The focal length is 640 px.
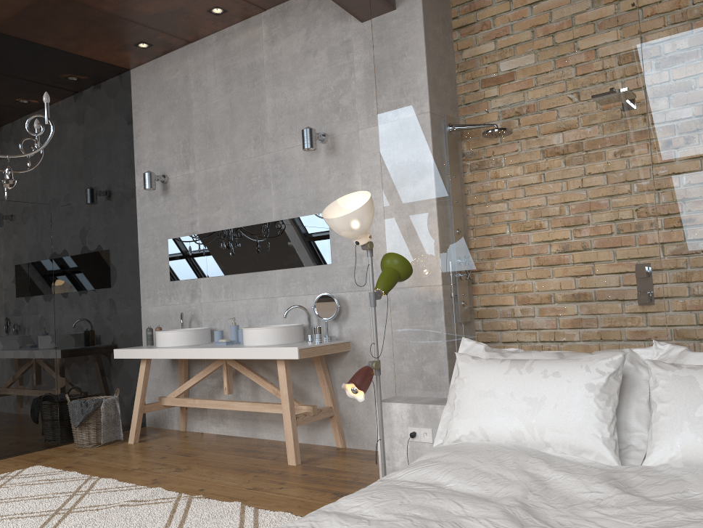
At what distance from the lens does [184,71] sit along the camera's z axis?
566cm

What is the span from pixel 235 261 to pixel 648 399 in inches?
138

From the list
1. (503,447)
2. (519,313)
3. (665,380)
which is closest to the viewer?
(665,380)

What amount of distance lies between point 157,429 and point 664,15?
16.4 ft

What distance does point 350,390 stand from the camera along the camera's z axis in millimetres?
3161

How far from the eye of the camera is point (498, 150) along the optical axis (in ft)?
10.6

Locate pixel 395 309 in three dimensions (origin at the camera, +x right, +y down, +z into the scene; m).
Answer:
(0.25, 0.26, 3.59)

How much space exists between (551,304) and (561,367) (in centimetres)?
60

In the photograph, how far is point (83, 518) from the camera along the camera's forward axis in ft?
10.9

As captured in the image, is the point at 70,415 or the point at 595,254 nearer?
the point at 595,254

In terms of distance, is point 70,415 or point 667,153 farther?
point 70,415

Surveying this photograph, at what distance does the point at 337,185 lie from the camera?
183 inches

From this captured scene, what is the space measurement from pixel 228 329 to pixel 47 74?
8.74 ft

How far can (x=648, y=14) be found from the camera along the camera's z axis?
283 centimetres

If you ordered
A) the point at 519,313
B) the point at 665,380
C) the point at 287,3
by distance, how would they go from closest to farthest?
the point at 665,380 < the point at 519,313 < the point at 287,3

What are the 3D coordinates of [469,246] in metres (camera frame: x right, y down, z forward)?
(0.61, -0.09, 3.33)

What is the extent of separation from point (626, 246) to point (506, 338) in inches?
28.4

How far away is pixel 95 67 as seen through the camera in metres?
5.84

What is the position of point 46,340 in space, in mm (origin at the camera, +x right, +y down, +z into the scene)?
(-2496, 623, 5256)

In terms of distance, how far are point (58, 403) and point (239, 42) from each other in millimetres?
3313

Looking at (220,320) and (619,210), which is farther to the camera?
(220,320)

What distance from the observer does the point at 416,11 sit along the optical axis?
353 cm

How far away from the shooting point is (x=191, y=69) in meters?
5.60
